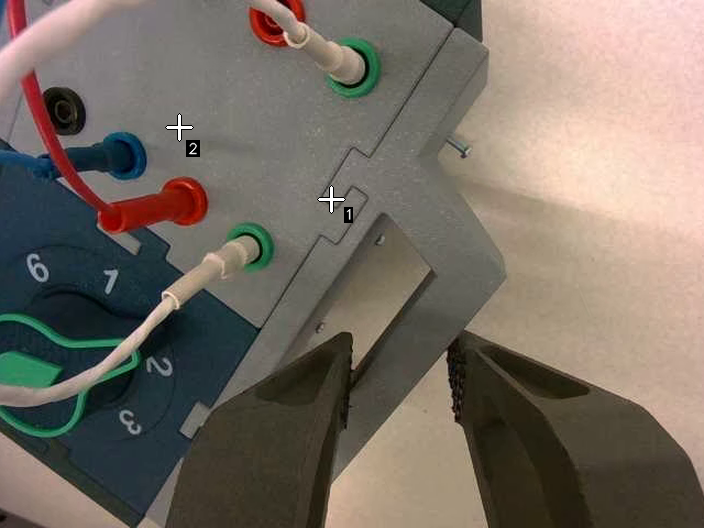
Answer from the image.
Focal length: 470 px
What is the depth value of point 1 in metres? 0.129 m
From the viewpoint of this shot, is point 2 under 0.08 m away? no
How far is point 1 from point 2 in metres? 0.049 m
